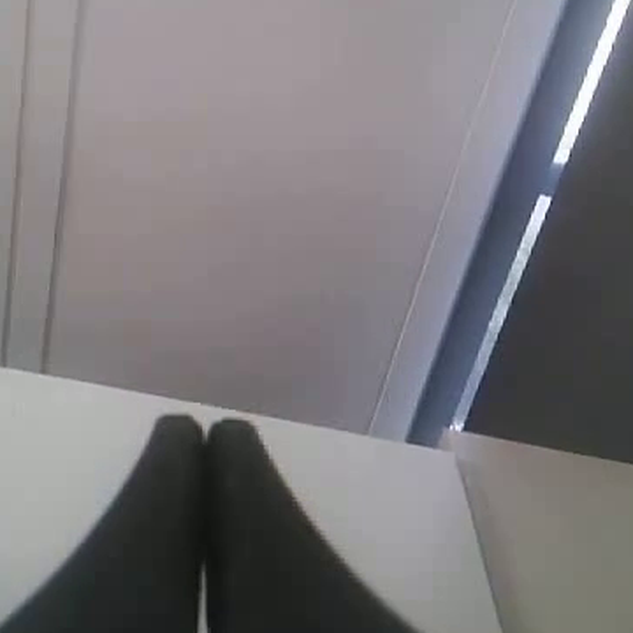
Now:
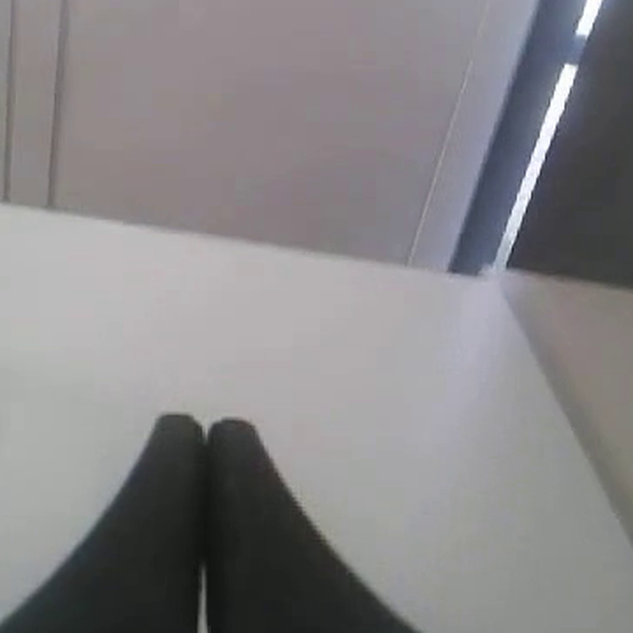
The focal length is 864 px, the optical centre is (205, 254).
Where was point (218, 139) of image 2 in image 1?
[200, 274]
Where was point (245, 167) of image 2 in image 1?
[225, 298]
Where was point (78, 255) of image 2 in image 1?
[67, 431]
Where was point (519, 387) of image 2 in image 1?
[464, 577]
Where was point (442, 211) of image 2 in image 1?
[410, 339]
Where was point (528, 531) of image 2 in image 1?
out of view
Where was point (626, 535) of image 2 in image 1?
out of view
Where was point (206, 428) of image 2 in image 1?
on the gripper
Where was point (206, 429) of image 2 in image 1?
on the gripper
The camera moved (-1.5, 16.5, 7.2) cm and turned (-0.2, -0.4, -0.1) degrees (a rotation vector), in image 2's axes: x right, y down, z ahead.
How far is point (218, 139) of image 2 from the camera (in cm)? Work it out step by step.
In image 1: (200, 274)
Lens distortion: small
With the camera's turn undone = (200, 274) rotated by (0.2, 0.4, 0.1) degrees = (206, 271)
Disparity in y = 271 - 139 = 132 px
Pixels from centre = 271 - 254 = 17 px
Depth = (focal length * move down - pixels from centre * move ahead) / disparity = (864 * 16.5 - 17 * 7.2) / 132 = (14256 - 122.4) / 132 = 14133.6 / 132 = 107.1 cm
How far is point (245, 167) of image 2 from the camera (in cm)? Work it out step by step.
In image 1: (225, 298)
Lens distortion: small
With the camera's turn undone = (225, 298) rotated by (0.2, 0.4, 0.1) degrees = (231, 295)
Disparity in y = 295 - 167 = 128 px
Pixels from centre = 295 - 254 = 41 px
Depth = (focal length * move down - pixels from centre * move ahead) / disparity = (864 * 16.5 - 41 * 7.2) / 128 = (14256 - 295.2) / 128 = 13960.8 / 128 = 109.1 cm
